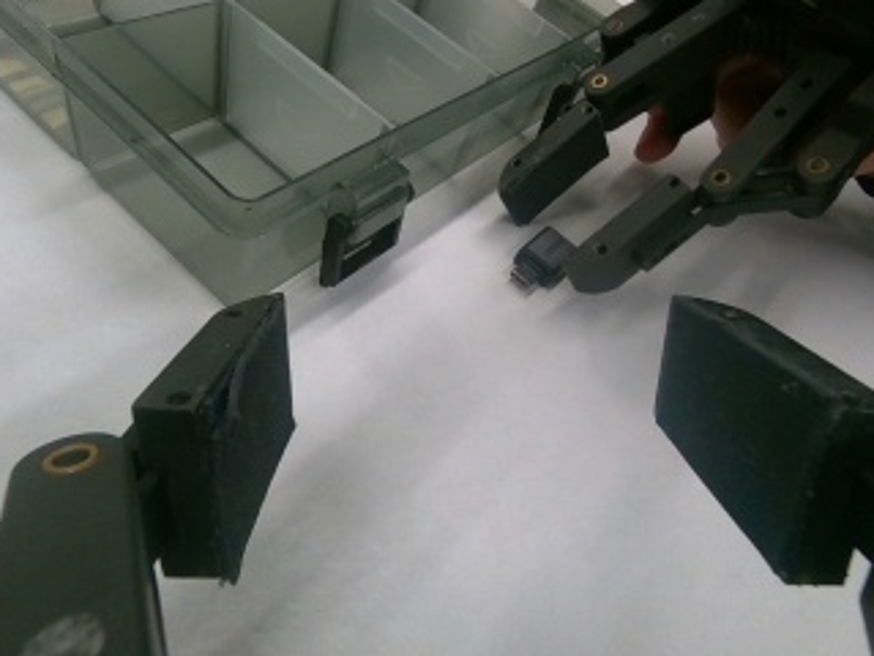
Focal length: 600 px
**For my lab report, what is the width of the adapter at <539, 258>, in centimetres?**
about 1.7 centimetres

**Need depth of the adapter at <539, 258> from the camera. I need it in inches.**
about 7.4 inches

